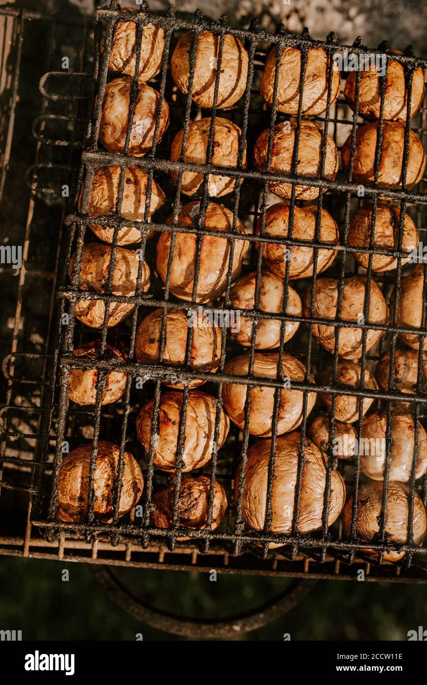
> How wide do my fingers need to spread to hold the browned mushroom located at (207, 253)?
5.4 cm, roughly.
> Estimate how far from the lens the browned mushroom located at (207, 253) is.
It's 32.0 cm away.
> Find the true width of the mushroom cap located at (288, 487).
Looks like 5.8 cm.
> In this picture, how far from the camera is the mushroom cap located at (288, 487)?
The depth is 31.9 cm.
> Please determine how far apart the browned mushroom located at (207, 253) and the mushroom cap located at (288, 487) are.
12.9 cm or so.
